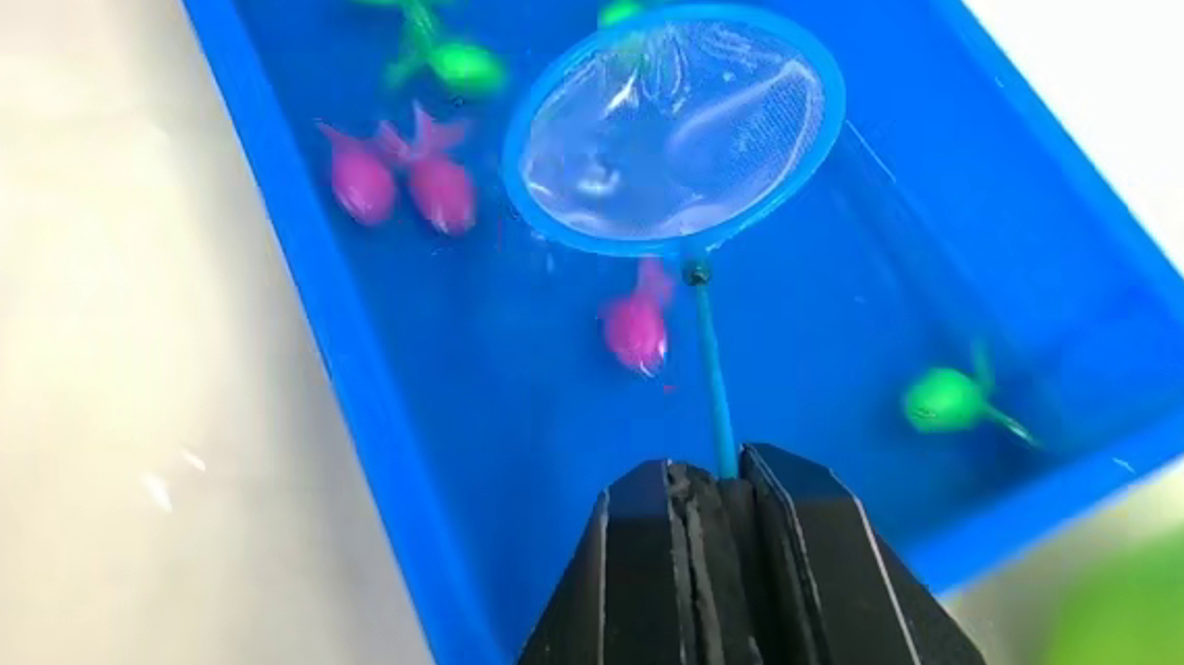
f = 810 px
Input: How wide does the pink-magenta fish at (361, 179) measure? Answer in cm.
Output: roughly 1.5 cm
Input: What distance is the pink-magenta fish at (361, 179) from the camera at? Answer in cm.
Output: Close to 22.4 cm.
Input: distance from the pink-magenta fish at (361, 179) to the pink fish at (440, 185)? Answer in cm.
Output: They're about 2.2 cm apart.
